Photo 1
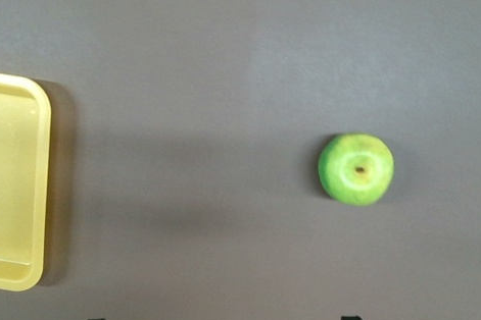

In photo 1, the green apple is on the right.
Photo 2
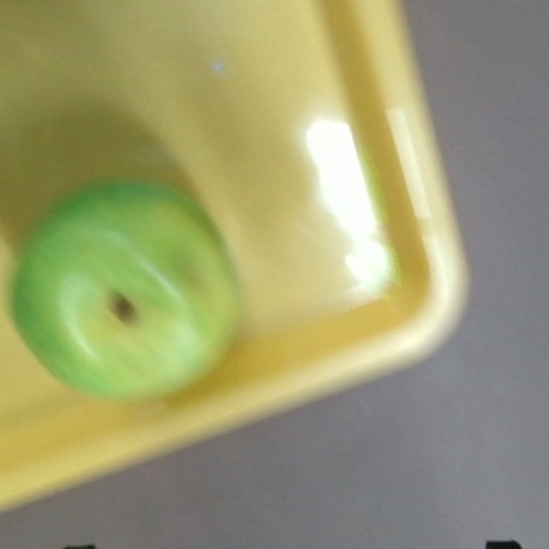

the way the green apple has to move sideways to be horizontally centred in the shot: right.
